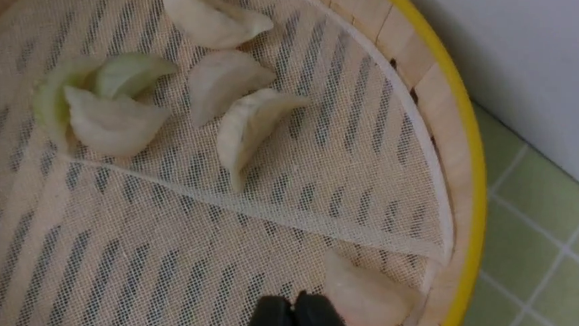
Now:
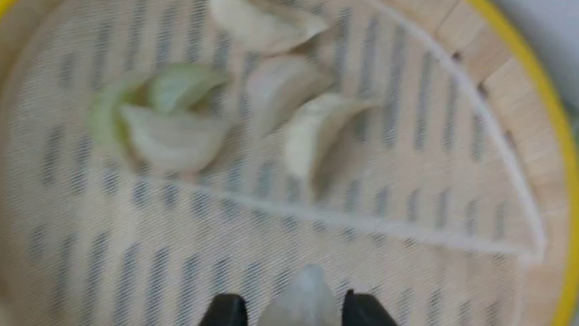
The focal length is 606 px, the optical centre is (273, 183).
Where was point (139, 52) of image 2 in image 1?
[101, 45]
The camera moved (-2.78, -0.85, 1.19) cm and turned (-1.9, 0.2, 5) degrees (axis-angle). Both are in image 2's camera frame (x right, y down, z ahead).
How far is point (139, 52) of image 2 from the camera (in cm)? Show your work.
Match in image 1: (101, 45)
Lens distortion: small
With the camera's turn undone = (101, 45) rotated by (1.9, -0.2, -5) degrees = (85, 39)
Shift in x = 85 − 139 = -54 px
Pixels from centre = 85 − 273 = -188 px
Depth = (focal length × move right − pixels from centre × move ahead) ÷ shift = (606 × (-2.78) − (-188) × 1.19) ÷ (-54) = (-1684.68 − (-223.72)) ÷ (-54) = -1460.96 ÷ (-54) = 27.1 cm
